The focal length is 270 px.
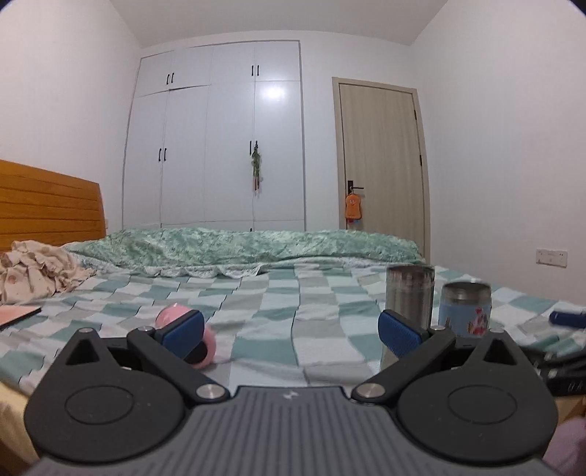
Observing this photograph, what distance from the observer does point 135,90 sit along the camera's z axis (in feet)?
7.194

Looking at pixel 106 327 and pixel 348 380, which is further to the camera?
pixel 106 327

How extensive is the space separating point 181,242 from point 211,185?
3.846ft

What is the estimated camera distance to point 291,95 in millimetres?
2317

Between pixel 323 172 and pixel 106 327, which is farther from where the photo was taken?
pixel 323 172

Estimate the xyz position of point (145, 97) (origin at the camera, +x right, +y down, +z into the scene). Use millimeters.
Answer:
(-1510, -1489, 2210)

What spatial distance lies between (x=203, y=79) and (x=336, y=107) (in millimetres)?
1330

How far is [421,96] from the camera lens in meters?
2.392

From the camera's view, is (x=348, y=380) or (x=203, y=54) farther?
(x=203, y=54)

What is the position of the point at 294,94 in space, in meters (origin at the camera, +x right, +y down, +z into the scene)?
(0.014, -1.408, 2.318)

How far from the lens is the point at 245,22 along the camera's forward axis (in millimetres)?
2086

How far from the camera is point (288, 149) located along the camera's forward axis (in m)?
2.344

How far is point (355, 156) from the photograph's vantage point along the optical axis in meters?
2.392

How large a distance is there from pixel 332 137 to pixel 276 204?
810mm

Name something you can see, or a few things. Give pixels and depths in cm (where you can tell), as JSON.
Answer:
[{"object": "pink cup", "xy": [172, 315]}, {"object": "blue cup", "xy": [465, 309], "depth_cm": 30.6}, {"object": "green quilt", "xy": [238, 245], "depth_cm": 122.9}, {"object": "steel cup", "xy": [408, 297], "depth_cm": 29.3}]

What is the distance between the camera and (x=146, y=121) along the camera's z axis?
7.320ft

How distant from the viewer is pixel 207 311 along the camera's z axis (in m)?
0.622

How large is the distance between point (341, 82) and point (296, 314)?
8.256 feet
